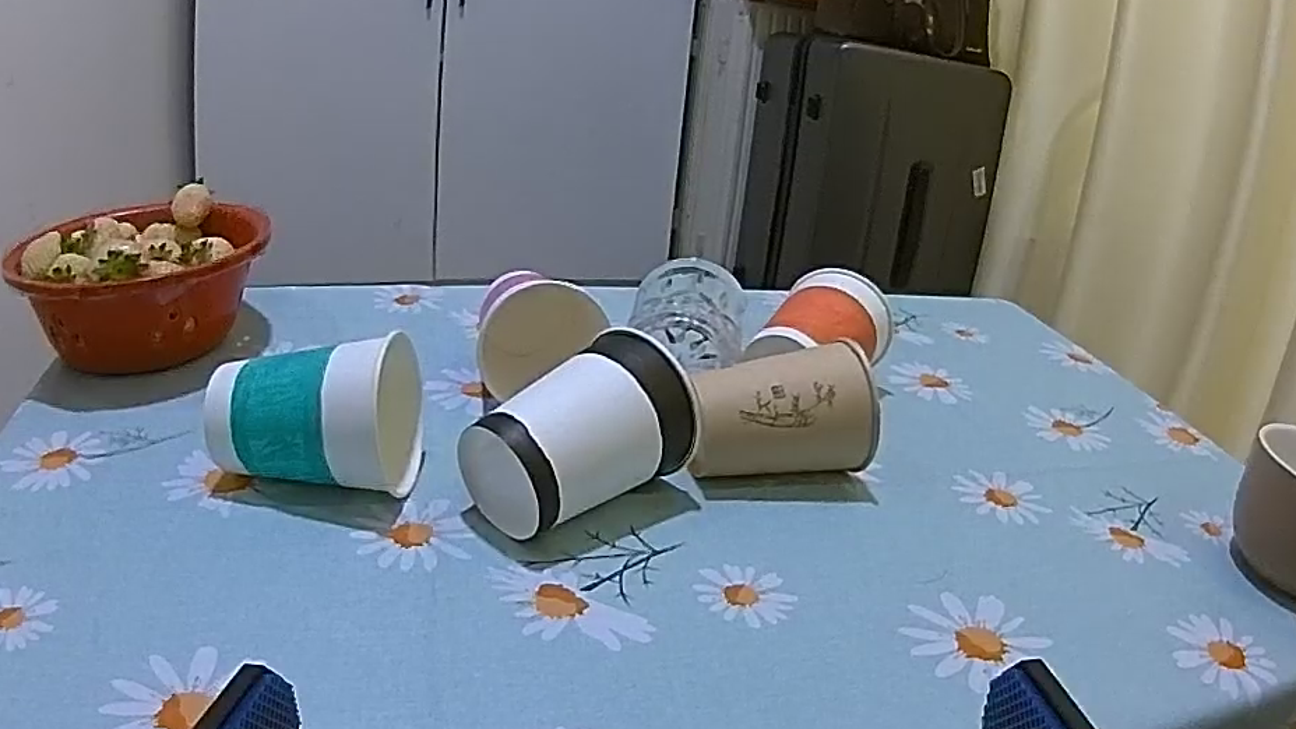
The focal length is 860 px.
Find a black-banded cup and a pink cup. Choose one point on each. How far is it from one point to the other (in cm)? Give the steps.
Black-banded cup: at (577, 428), depth ≈ 36.2 cm
Pink cup: at (535, 334), depth ≈ 46.2 cm
Gap across the image ≈ 6.0 cm
Depth gap = 46.2 - 36.2 = 10.0 cm
Straight-line distance = sqrt(gap across the image^2 + depth gap^2) = sqrt(6.0^2 + 10.0^2) = 11.7 cm
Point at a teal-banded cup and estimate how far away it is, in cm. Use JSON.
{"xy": [319, 414], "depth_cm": 35.3}
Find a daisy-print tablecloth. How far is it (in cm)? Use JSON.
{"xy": [784, 504], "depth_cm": 42.2}
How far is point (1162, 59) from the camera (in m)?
1.023
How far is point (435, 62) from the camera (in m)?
1.563
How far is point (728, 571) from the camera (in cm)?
36.8
